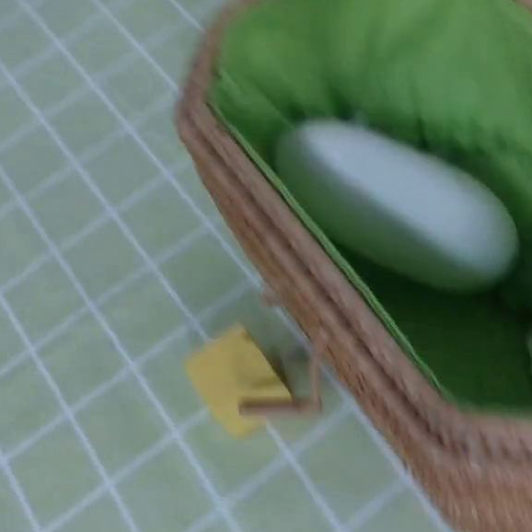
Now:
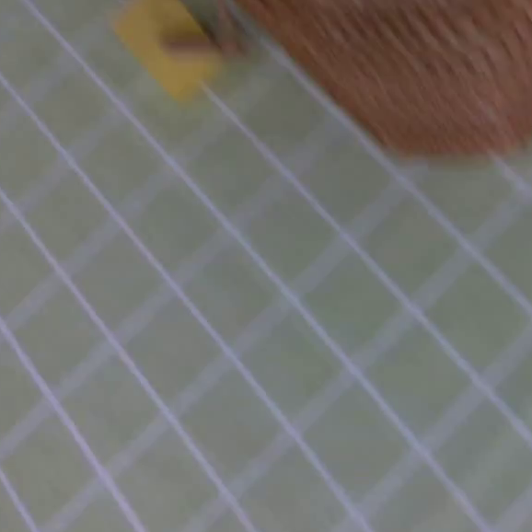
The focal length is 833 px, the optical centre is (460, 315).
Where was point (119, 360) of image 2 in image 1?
out of view
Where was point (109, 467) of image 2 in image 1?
out of view
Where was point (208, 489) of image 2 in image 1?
out of view
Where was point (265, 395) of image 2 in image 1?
out of view
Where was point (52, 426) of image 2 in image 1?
out of view
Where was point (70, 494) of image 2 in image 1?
out of view
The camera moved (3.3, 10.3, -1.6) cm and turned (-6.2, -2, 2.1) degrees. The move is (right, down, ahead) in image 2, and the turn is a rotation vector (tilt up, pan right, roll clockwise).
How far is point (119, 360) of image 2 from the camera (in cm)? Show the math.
In image 1: out of view, so can't triangulate
Depth by eye ≈ 43.6 cm
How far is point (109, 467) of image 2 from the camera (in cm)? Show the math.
In image 1: out of view, so can't triangulate
Depth by eye ≈ 41.5 cm
